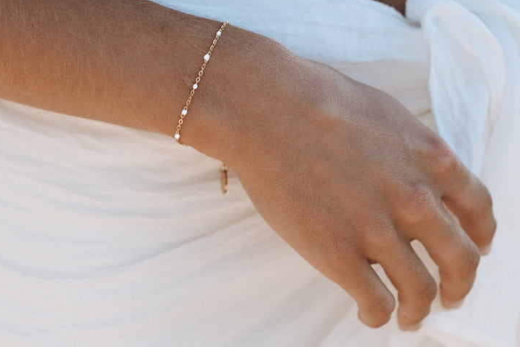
[request] how far is it the gold chain bracelet at pixel [190, 97] to point [441, 6]
Use cm.
[reply] 13.2
[request] Tell me how far into the scene the gold chain bracelet sits, measured from the camera. Use cm.
[reply] 46.4
[request] Guess how far point [518, 224] is from the lens. Use cm.
[reply] 50.6
[request] Looking at this photo, what's the depth of point [494, 59] in cm?
[reply] 51.8
[request] Along the viewing direction, how far away is point [502, 252] in cm?
[reply] 50.3
[request] What is the direct line distance between point [518, 224] and point [502, 252] in cm?
[reply] 1.4
[request] How far away from the viewer does point [441, 6] sit in cm?
[reply] 52.8
